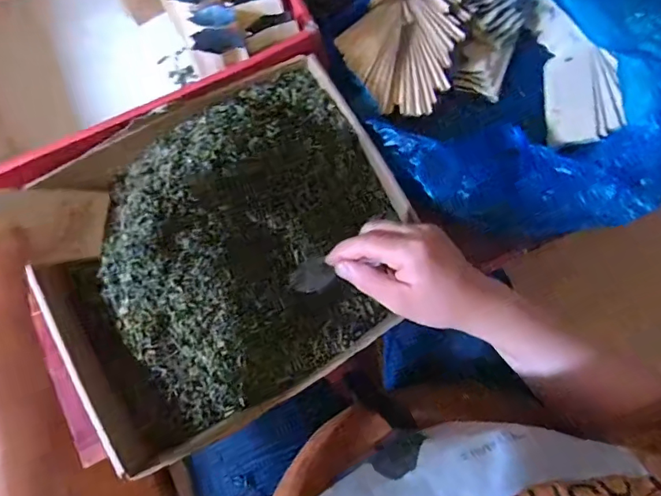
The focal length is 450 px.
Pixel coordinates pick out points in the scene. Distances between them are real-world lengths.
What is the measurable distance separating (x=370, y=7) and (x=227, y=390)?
0.420 metres

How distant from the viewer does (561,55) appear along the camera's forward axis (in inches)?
20.39

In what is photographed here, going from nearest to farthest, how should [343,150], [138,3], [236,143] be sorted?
[236,143], [343,150], [138,3]

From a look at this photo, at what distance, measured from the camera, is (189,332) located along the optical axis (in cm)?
41.9

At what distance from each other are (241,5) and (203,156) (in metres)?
0.161

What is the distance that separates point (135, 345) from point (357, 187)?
252mm

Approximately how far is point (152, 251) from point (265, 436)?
0.276 meters

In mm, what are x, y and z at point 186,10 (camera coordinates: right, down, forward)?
(-139, -228, 421)

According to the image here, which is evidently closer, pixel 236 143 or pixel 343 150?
pixel 236 143

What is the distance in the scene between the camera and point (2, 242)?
0.273 metres

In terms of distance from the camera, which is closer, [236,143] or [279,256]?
[236,143]

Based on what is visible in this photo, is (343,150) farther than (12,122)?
No

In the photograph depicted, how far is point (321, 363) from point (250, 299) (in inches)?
3.51

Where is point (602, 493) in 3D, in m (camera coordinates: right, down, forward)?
(0.140, 0.125, 0.237)

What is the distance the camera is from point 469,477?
29.1 centimetres

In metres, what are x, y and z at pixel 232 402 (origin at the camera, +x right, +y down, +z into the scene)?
(-0.088, 0.139, 0.423)

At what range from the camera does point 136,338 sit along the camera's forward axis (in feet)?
1.371

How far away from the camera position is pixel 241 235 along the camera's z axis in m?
0.435

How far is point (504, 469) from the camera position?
0.282m

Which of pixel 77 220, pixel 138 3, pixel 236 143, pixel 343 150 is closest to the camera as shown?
pixel 77 220

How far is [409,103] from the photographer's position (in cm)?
47.0

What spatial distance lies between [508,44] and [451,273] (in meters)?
0.319

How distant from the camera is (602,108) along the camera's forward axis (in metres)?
0.478
